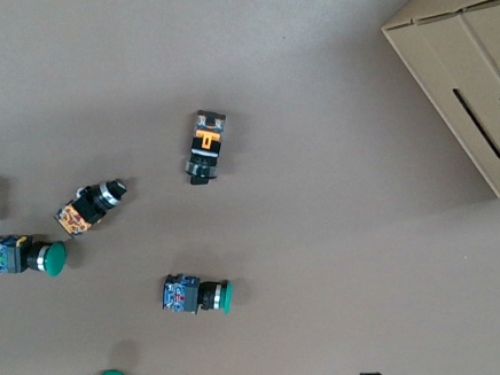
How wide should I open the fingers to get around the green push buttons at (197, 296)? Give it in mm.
~41 mm
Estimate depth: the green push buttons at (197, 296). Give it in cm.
~51.9 cm
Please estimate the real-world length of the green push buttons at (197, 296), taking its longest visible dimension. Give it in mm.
~80 mm
